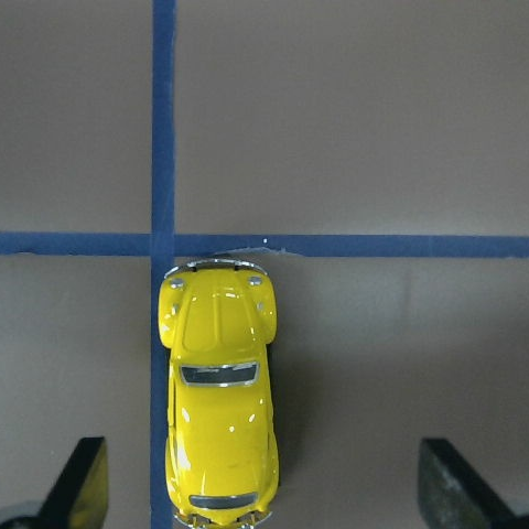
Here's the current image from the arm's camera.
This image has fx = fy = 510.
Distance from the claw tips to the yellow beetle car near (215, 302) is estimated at 2.3 inches.
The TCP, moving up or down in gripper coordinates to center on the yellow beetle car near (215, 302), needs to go 1.6 inches up.
